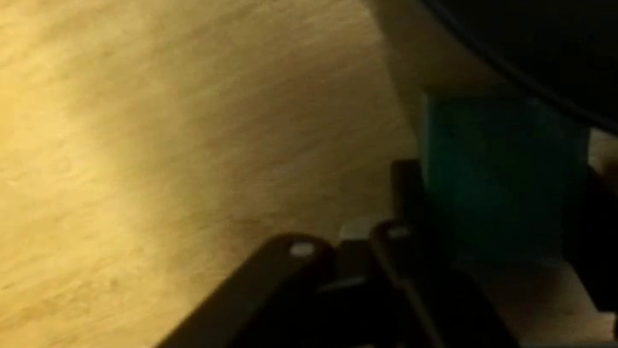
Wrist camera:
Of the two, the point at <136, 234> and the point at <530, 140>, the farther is the point at <136, 234>.
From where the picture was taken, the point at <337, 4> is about 166mm away.
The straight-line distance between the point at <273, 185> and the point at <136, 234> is 42mm.
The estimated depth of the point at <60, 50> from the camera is 179mm.
